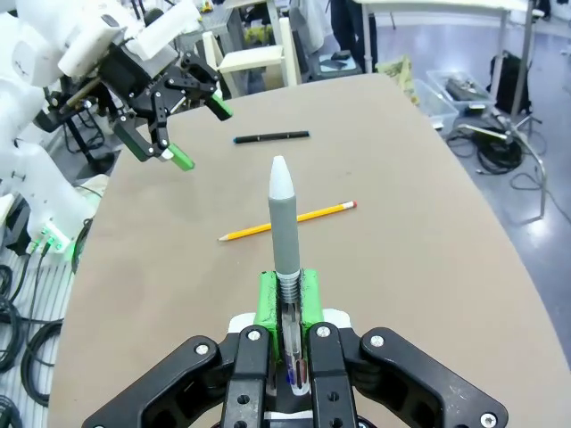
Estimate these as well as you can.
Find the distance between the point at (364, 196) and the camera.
42 centimetres
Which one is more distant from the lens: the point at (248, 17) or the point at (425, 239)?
the point at (248, 17)
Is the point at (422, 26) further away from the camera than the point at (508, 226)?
yep
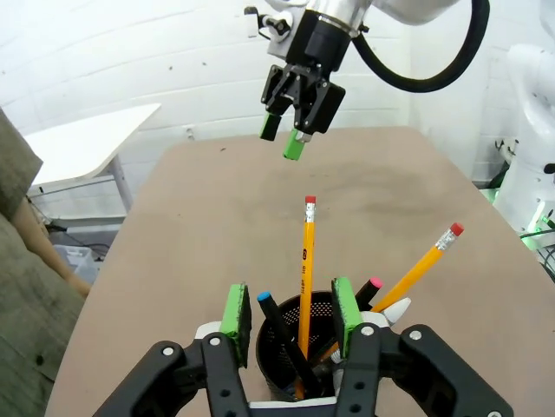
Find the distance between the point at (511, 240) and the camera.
35 centimetres
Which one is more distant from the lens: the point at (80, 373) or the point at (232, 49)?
the point at (232, 49)
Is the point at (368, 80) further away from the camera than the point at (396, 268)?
yep
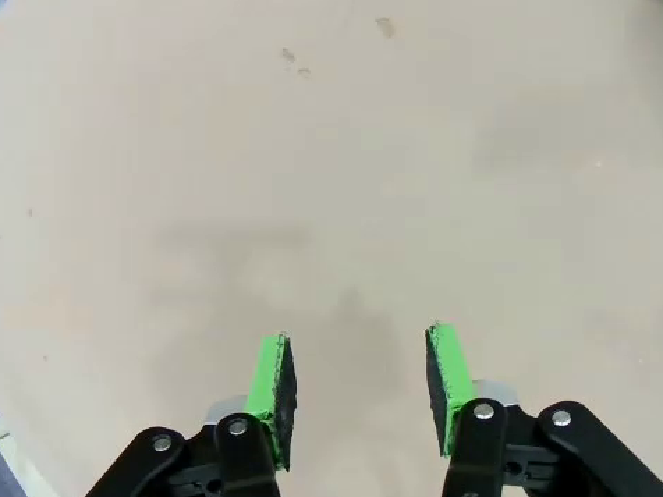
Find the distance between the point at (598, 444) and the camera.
9 centimetres
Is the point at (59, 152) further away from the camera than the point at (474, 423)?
yep
